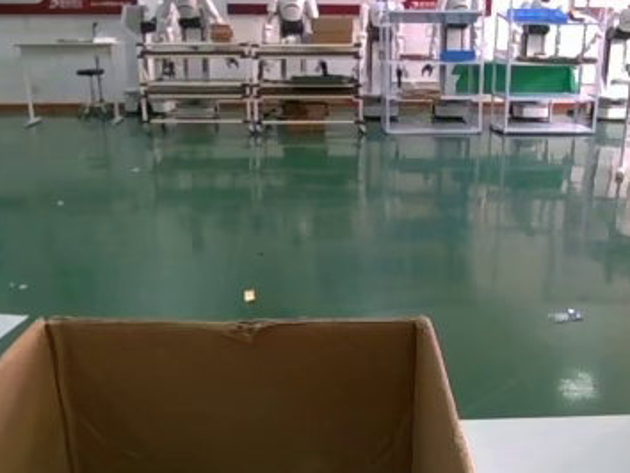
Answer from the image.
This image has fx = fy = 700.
**Question:** Does the surface at (559, 436) lie beyond 0.45 meters of the camera?
**Answer:** Yes

**Question:** Depth to the surface at (157, 370), please. Measure in m. Number only.
**Answer:** 0.45

**Question:** which one closer to camera, the surface at (495, 390) or the surface at (323, 304)?
**Answer:** surface at (495, 390)

**Question:** The surface at (479, 251) is how far from the camera? Measure in m. Number only.
**Answer:** 3.60

